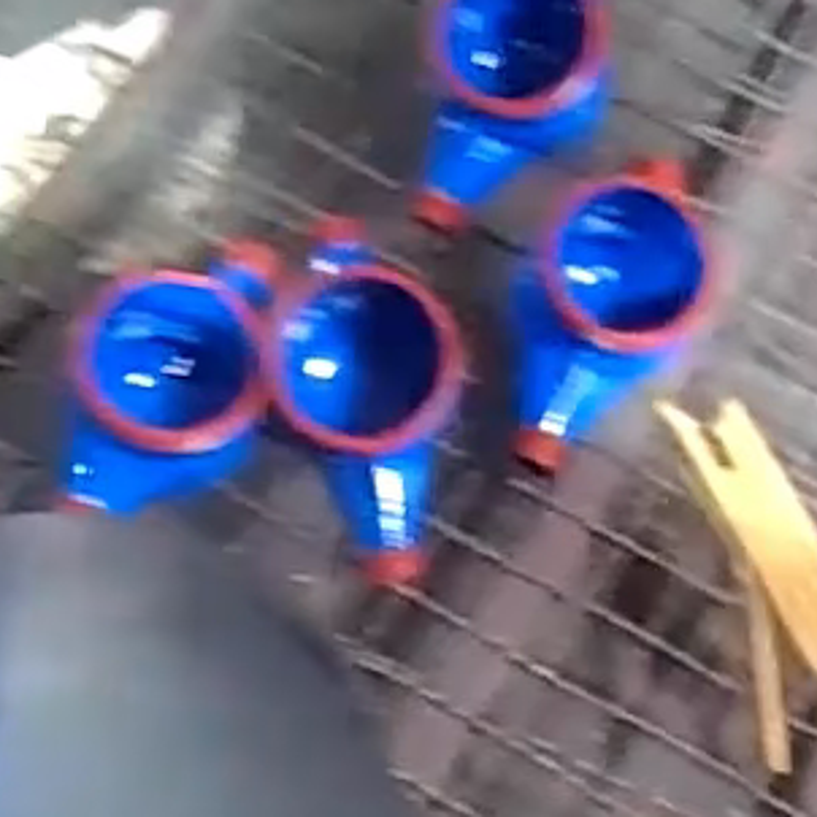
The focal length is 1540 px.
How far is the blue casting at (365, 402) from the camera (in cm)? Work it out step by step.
Edges: (328, 219), (397, 585)
True size ≈ 16.6 cm
Apparent size = √((397 − 328)² + (585 − 219)²) = 372 px
Distance from the camera = focal length × true size / apparent size = 1540 × 16.6 / 372 = 68.7 cm
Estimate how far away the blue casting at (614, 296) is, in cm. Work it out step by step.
Edges: (684, 181), (513, 447)
True size ≈ 14.6 cm
Apparent size = √((684 − 513)² + (447 − 181)²) = 316 px
Distance from the camera = focal length × true size / apparent size = 1540 × 14.6 / 316 = 71.2 cm
